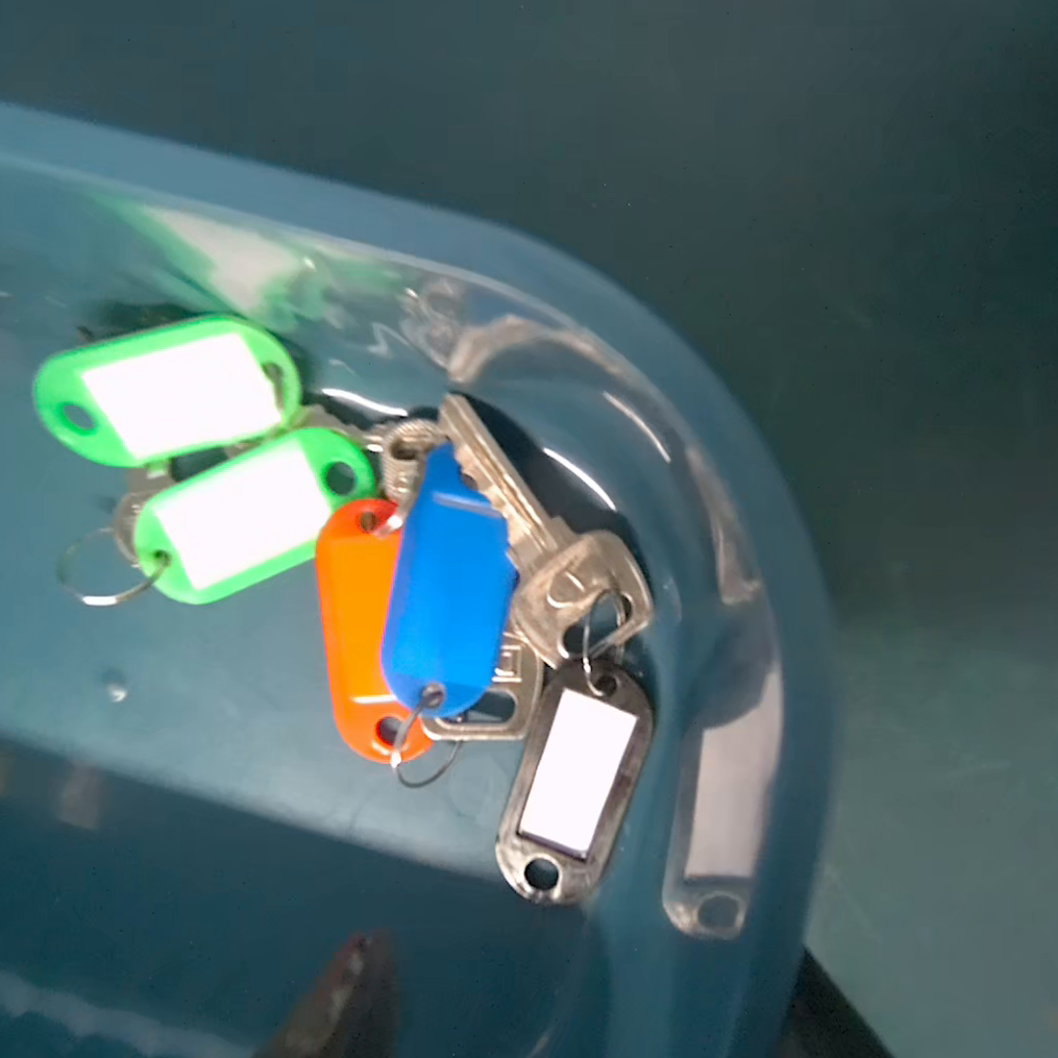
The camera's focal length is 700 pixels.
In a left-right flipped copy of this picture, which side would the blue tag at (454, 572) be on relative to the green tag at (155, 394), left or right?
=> Left.
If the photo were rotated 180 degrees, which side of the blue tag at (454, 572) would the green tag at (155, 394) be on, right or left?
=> Right.
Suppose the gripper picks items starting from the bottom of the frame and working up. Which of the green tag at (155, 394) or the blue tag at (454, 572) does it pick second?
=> The green tag.
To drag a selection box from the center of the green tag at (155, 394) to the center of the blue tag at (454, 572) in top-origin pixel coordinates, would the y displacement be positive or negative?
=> Positive.
